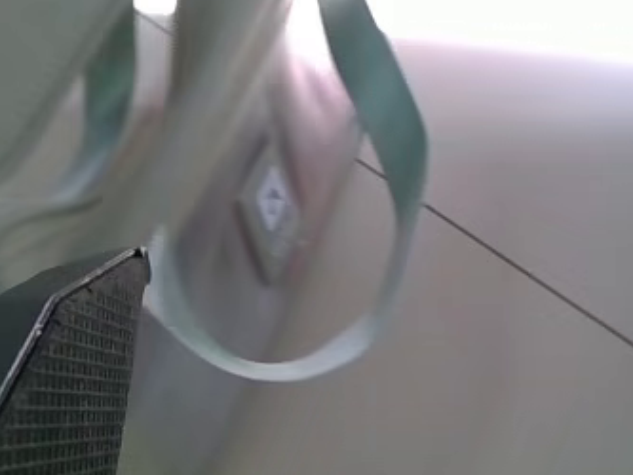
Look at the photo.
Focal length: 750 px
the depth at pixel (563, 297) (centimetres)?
29.6 cm

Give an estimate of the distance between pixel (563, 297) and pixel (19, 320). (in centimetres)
25.8 cm

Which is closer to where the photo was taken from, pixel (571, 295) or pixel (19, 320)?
Pixel (19, 320)

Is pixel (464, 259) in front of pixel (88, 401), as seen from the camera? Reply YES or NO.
NO

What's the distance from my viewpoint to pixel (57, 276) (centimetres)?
8.5 cm

